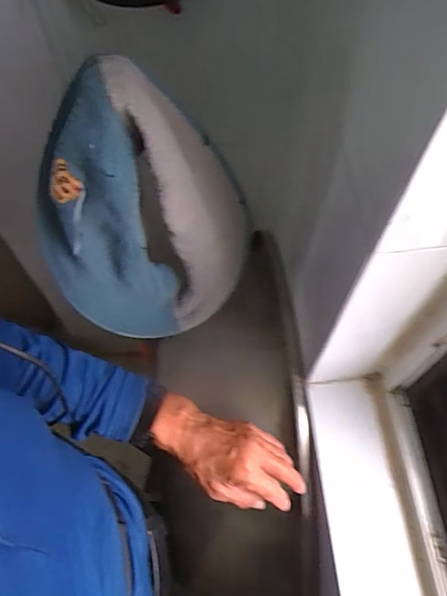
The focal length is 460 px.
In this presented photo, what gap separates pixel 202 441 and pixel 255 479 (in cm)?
7.0

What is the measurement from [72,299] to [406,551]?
0.487m

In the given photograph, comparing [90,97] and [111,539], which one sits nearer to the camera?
[90,97]

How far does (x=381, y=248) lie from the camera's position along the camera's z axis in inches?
13.30

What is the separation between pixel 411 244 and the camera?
13.34 inches

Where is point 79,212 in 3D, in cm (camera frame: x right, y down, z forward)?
(-13.2, -7.8, 41.9)

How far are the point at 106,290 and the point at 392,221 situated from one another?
351 mm

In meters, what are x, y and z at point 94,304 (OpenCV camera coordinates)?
(-0.161, 0.008, 0.572)

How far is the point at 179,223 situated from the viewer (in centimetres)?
45.5

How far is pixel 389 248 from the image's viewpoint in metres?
0.338

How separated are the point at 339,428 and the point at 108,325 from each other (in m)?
0.330

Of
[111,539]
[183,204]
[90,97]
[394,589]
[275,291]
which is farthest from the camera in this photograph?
[275,291]

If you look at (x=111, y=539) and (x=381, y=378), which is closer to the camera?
(x=111, y=539)

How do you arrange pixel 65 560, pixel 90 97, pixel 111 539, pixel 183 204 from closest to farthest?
pixel 65 560
pixel 90 97
pixel 111 539
pixel 183 204

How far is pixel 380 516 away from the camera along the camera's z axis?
0.534 meters

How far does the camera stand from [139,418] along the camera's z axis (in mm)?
504

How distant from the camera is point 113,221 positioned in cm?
42.4

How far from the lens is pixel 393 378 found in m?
0.567

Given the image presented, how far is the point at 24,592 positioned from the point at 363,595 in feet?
1.320

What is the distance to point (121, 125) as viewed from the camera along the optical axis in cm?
36.4

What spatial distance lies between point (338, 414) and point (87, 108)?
45.3cm

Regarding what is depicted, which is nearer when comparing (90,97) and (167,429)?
(90,97)

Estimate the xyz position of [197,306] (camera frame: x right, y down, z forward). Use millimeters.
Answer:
(-37, 13, 646)
